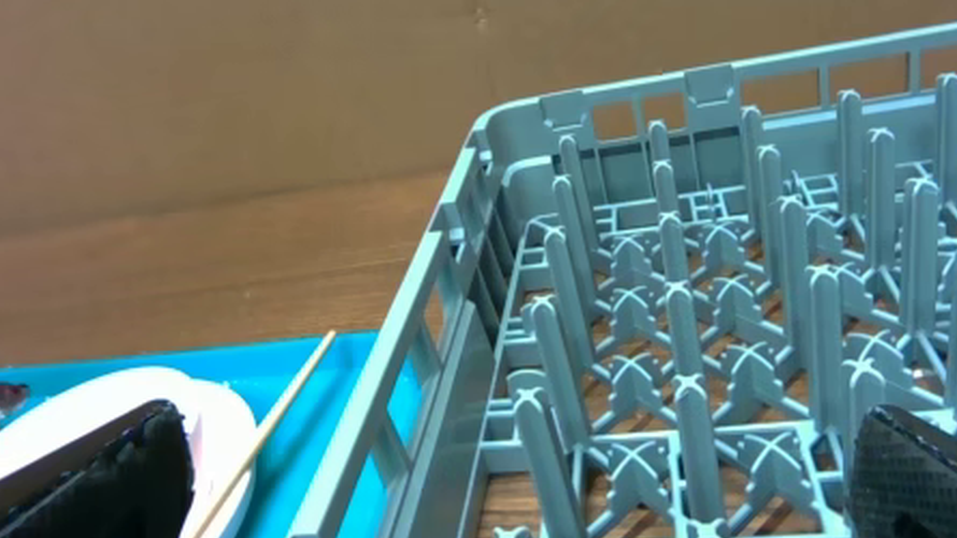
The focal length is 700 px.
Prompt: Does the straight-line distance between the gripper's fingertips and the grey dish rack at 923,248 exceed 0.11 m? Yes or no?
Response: Yes

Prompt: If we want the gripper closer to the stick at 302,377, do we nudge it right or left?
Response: Left

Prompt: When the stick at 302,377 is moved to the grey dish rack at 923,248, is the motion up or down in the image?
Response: Up

